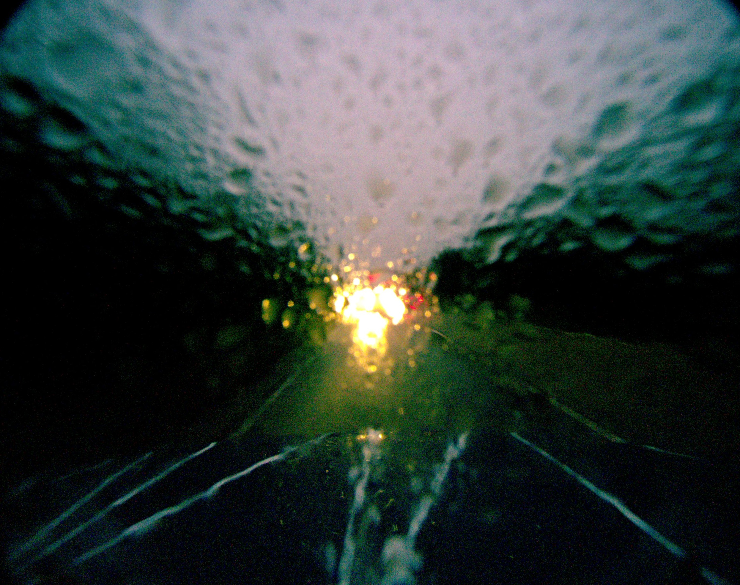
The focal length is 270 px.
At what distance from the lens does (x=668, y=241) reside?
12332 millimetres

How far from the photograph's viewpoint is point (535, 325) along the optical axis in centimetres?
1108

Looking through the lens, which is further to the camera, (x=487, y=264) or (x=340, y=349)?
(x=487, y=264)

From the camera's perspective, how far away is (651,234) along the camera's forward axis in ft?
42.2

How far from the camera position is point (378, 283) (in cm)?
5681

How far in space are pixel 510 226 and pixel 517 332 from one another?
17323mm

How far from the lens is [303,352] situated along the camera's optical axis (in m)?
8.30

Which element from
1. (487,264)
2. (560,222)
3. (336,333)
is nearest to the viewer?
(336,333)

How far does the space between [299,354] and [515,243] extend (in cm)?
2046

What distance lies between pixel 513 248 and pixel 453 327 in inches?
582

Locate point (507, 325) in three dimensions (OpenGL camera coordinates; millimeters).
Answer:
(6076, -1448, -11791)

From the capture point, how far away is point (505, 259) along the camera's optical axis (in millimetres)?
24045

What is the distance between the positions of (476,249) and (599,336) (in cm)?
2359

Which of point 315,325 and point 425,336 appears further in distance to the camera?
point 315,325

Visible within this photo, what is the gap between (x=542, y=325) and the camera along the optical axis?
36.0 feet

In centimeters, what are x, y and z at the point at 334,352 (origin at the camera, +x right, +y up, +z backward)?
(-105, -173, -785)

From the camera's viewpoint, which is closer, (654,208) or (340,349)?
(340,349)

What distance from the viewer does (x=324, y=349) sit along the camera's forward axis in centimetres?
841

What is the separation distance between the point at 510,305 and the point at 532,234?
6251mm

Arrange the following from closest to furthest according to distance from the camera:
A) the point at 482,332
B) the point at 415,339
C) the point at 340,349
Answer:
the point at 340,349
the point at 415,339
the point at 482,332

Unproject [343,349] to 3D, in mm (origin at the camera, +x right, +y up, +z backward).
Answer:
(-787, -1690, -8070)

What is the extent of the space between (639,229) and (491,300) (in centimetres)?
1174

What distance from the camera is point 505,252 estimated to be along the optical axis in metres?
24.9
